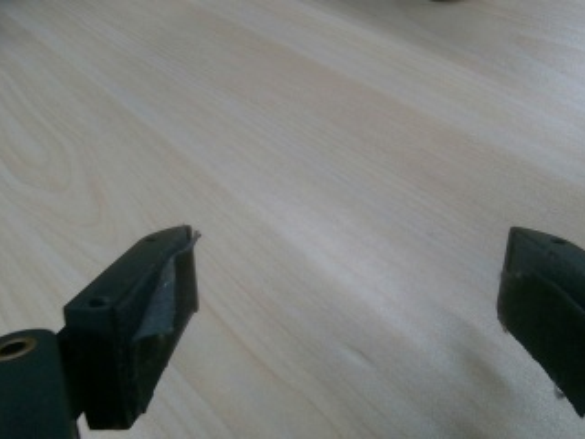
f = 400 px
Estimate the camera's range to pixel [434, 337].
About 12.3 centimeters
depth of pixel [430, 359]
About 12.0 centimeters
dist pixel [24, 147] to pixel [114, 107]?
About 4.9 centimeters
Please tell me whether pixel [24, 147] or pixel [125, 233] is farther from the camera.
Pixel [24, 147]
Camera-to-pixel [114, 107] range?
About 21.2 centimeters
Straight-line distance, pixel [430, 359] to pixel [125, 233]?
About 12.7 centimeters
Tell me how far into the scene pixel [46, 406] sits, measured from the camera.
About 5.0 centimeters
